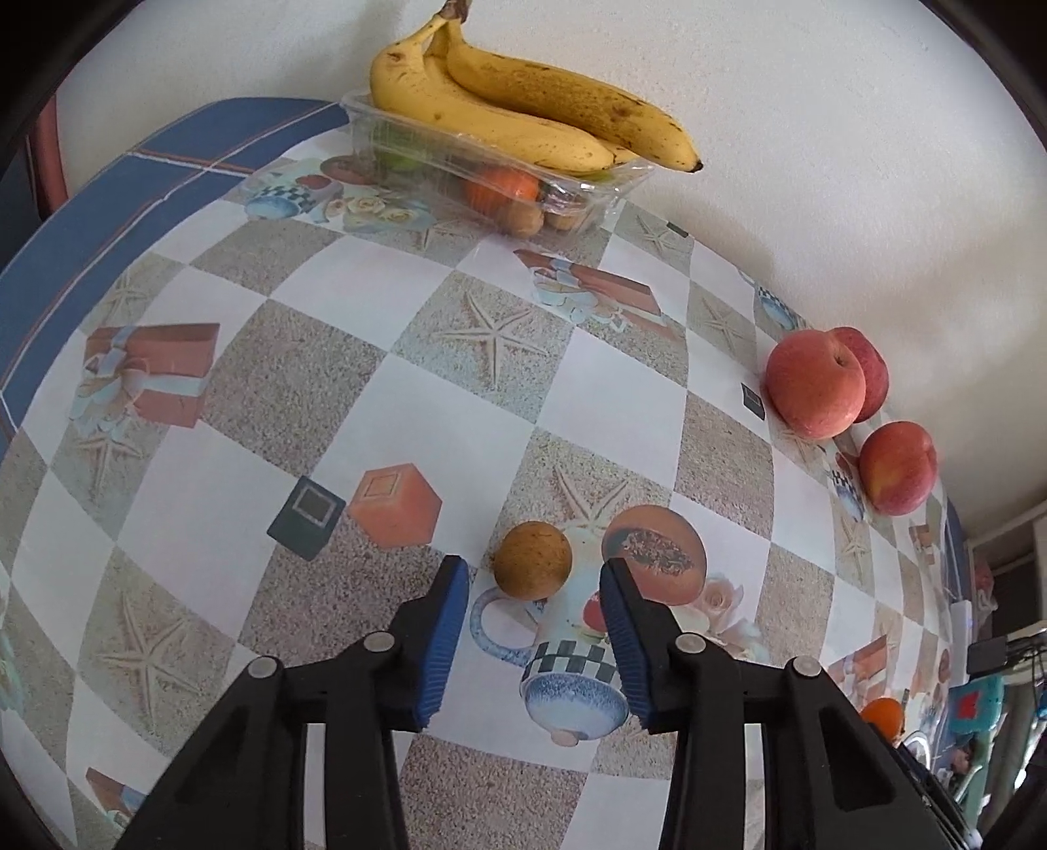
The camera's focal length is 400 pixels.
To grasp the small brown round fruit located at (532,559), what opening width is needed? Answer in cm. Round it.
2

